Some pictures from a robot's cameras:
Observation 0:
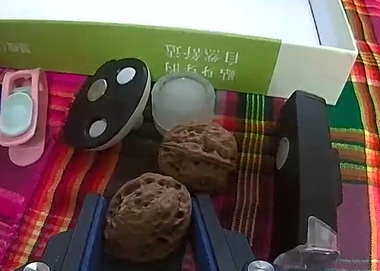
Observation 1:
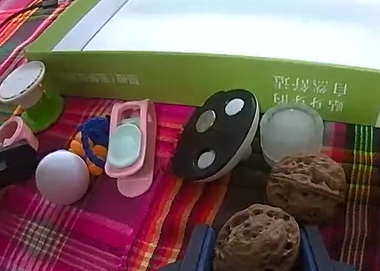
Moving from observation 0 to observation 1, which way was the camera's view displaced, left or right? Left
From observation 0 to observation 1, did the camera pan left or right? Left
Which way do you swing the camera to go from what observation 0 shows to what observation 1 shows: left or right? Left
